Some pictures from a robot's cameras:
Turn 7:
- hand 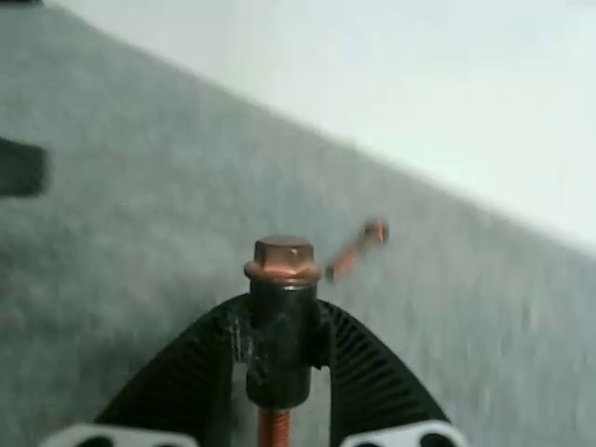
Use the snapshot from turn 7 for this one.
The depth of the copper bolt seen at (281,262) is 109 mm.
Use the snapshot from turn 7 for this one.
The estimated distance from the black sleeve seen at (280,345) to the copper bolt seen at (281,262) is 21 mm.
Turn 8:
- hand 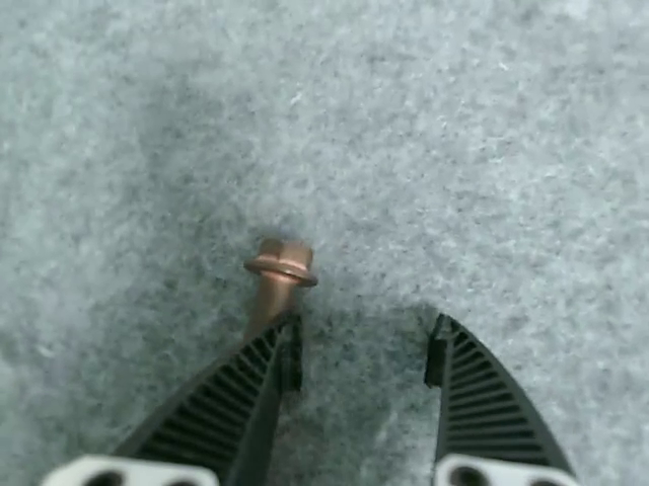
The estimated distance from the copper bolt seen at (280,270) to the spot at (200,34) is 101 mm.
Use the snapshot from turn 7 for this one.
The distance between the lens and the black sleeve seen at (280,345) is 108 mm.
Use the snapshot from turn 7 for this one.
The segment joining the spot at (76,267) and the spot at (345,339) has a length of 188 mm.
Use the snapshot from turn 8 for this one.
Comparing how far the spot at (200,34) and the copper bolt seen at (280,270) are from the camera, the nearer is the copper bolt seen at (280,270).
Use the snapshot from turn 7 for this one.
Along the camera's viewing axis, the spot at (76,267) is 234 mm out.
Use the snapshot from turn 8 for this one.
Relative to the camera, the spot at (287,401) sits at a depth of 122 mm.
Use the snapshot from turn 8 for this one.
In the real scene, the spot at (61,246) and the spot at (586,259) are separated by 156 mm, point to point.
